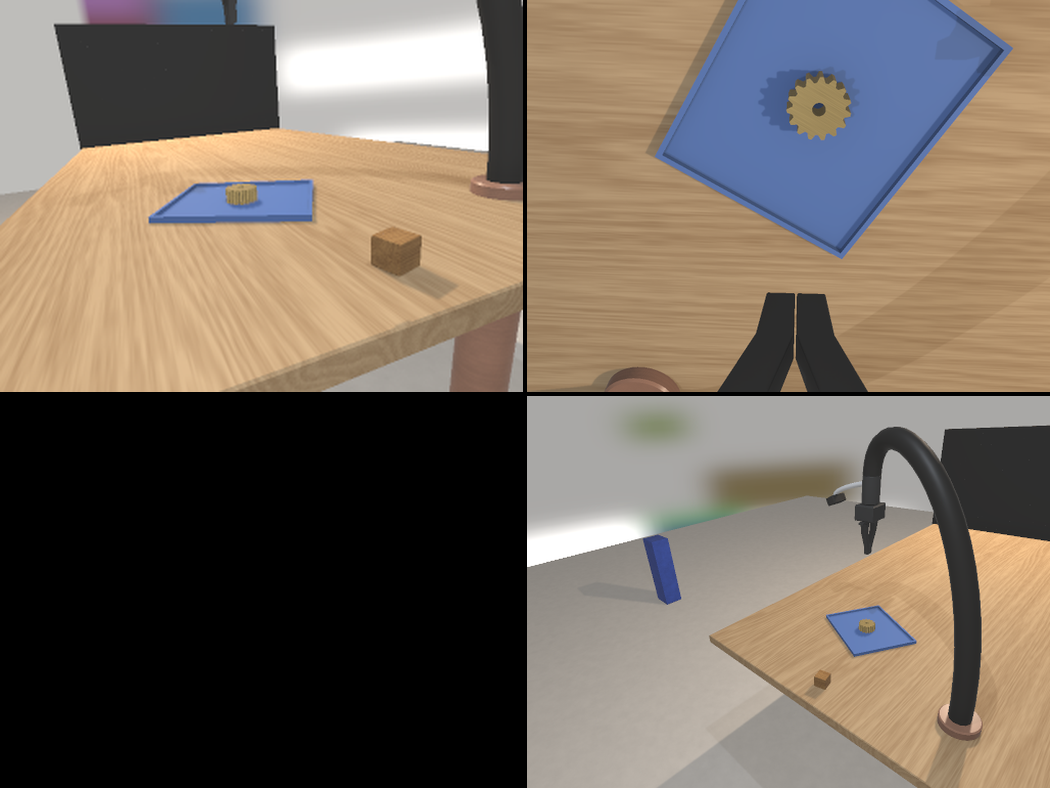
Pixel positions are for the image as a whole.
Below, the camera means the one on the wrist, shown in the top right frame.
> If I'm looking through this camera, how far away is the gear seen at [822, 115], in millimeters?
389 millimeters
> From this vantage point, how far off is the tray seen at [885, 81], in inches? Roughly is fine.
16 inches
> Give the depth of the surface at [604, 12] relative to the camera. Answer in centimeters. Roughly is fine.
38 centimeters
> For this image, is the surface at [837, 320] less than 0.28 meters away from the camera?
No
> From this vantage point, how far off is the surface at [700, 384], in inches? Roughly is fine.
22 inches
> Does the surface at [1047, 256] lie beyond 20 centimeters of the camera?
Yes
